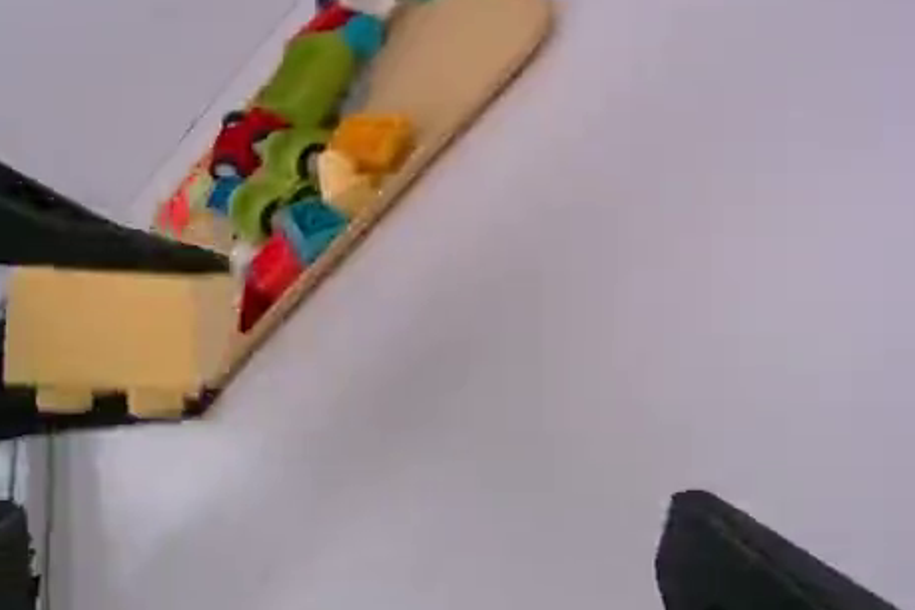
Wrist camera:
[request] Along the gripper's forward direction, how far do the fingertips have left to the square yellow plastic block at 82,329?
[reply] 4.2 centimeters
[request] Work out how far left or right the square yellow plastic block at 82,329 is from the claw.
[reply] 4.5 centimeters left
